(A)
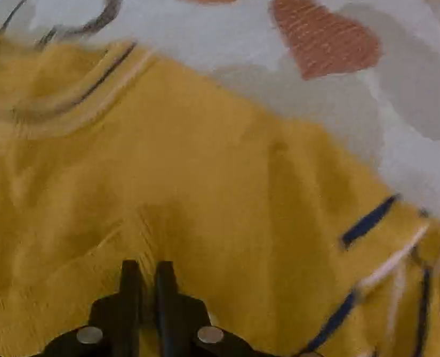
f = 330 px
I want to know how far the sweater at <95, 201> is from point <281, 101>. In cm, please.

11.6

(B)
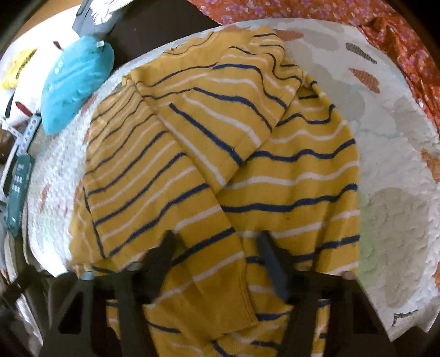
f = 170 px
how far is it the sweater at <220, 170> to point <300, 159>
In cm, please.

6.5

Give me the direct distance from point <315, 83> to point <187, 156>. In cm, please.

16.4

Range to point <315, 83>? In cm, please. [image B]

13.8

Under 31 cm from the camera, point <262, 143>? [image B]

yes

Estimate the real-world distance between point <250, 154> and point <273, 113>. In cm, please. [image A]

2.8

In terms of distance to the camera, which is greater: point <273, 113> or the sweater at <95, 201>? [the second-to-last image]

point <273, 113>

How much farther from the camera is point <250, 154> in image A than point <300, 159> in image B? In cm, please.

3.0

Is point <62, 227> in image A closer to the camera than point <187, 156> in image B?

yes

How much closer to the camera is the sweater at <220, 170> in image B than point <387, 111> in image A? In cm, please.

5.7

